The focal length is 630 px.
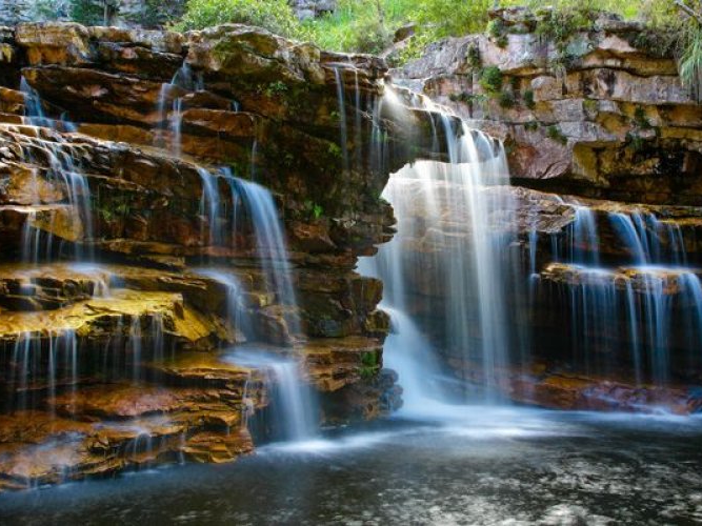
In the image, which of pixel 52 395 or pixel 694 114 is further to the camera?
pixel 694 114

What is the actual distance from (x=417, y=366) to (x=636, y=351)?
525 centimetres

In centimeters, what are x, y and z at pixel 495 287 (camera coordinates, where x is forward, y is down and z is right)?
(1548, 61, 358)

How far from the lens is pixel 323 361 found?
10.6 meters

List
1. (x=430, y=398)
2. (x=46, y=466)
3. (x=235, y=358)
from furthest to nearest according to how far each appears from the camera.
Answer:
(x=430, y=398), (x=235, y=358), (x=46, y=466)

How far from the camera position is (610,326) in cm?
1464

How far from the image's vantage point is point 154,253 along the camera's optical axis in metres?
10.2

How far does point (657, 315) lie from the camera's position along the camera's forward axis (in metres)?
14.1

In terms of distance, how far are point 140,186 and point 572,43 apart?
12042mm

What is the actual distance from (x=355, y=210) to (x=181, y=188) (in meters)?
3.68

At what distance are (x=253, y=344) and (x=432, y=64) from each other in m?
11.9

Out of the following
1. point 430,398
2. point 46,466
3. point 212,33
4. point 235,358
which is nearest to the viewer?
point 46,466

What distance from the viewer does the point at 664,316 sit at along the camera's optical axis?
14230 mm

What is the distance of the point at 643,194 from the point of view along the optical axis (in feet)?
56.0

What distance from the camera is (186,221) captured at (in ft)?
34.6

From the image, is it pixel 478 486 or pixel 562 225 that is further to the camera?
pixel 562 225

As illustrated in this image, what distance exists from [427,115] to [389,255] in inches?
172

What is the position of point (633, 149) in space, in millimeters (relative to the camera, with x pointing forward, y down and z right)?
(16512, -3011, 7509)

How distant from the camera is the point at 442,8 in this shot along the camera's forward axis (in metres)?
21.7

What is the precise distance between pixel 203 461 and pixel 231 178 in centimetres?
480

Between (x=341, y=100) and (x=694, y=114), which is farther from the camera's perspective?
(x=694, y=114)

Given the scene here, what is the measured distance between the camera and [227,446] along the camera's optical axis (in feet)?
28.9

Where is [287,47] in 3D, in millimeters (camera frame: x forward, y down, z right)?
(11432, -3909, -1144)
